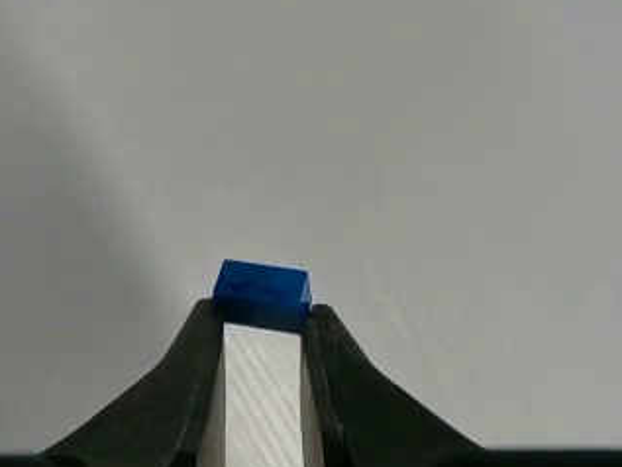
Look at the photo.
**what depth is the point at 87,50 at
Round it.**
Roughly 34cm.

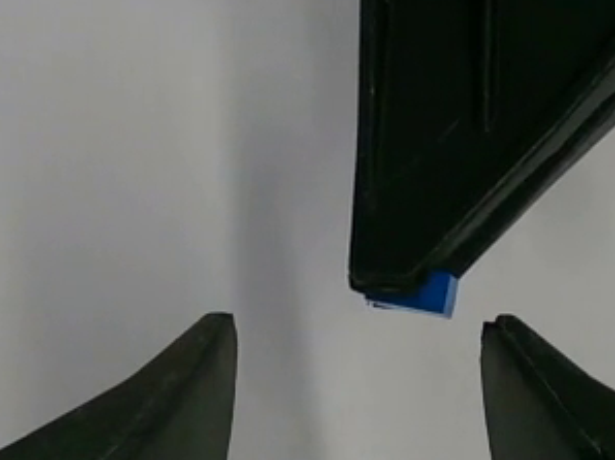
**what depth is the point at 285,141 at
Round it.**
Roughly 39cm.

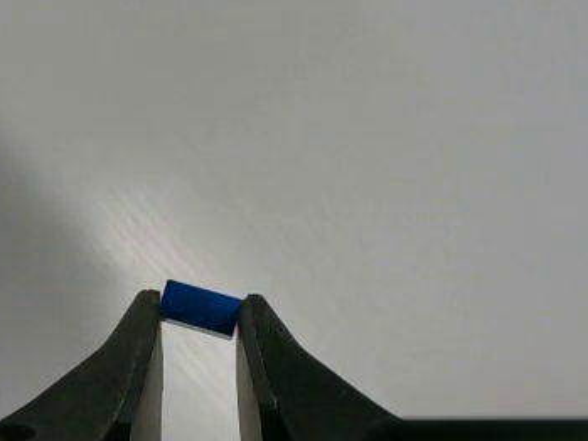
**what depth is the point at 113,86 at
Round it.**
Roughly 31cm.

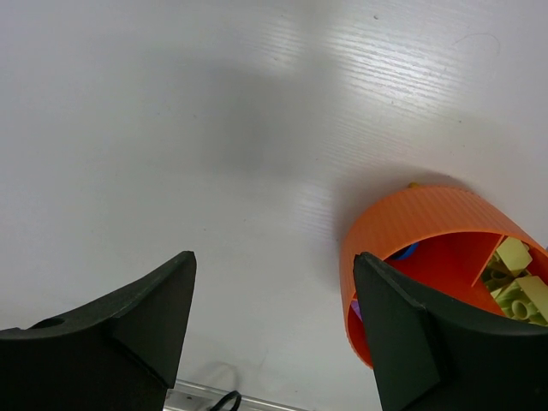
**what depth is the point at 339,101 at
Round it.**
Roughly 26cm.

